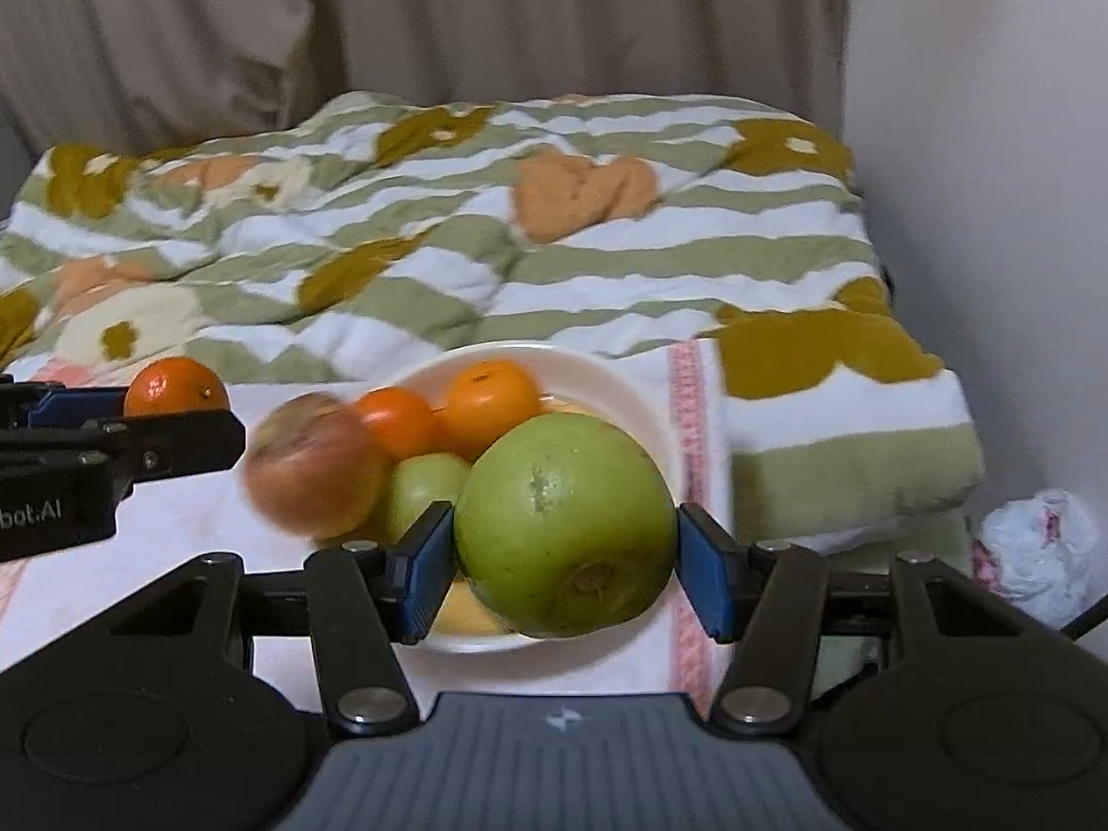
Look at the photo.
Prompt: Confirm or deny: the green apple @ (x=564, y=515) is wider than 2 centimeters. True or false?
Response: true

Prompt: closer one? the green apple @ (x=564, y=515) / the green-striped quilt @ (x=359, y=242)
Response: Depth-wise, of the green apple @ (x=564, y=515) and the green-striped quilt @ (x=359, y=242), the nearer is the green apple.

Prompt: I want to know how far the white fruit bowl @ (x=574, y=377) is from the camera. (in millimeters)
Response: The estimated depth of the white fruit bowl @ (x=574, y=377) from the camera is 394 millimeters.

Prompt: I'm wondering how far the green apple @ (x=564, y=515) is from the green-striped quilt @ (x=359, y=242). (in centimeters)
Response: A string stretched from the green-striped quilt @ (x=359, y=242) to the green apple @ (x=564, y=515) would measure 90.5 centimeters.

